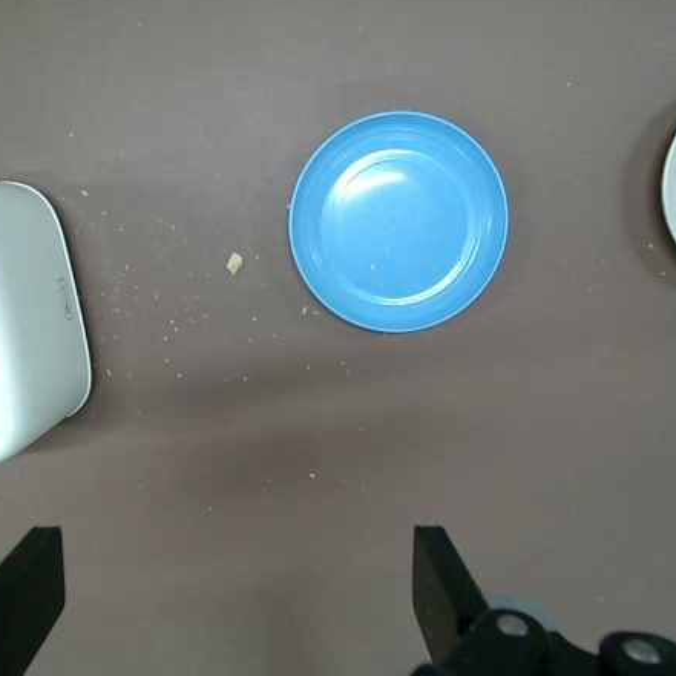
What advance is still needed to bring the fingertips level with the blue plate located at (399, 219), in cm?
The blue plate located at (399, 219): 40.0 cm.
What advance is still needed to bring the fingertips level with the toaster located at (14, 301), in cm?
The toaster located at (14, 301): 28.5 cm.
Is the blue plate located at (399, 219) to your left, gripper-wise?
No.
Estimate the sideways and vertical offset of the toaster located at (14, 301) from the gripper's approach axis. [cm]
Shift 18.8 cm left and 4.7 cm up.
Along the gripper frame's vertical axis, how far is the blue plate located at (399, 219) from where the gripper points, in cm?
The gripper should go 11.6 cm up.
